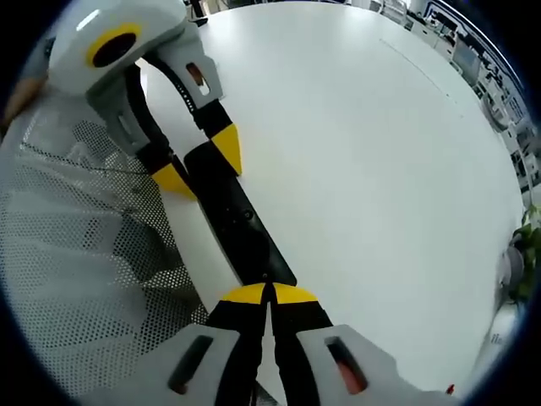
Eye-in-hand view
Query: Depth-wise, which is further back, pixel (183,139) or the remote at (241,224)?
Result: pixel (183,139)
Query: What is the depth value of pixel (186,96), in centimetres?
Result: about 9.9 cm
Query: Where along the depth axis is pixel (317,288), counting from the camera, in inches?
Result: about 5.3 in
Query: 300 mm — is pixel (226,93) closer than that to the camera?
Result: yes
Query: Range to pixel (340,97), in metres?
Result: about 0.184 m
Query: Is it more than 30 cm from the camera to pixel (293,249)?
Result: no
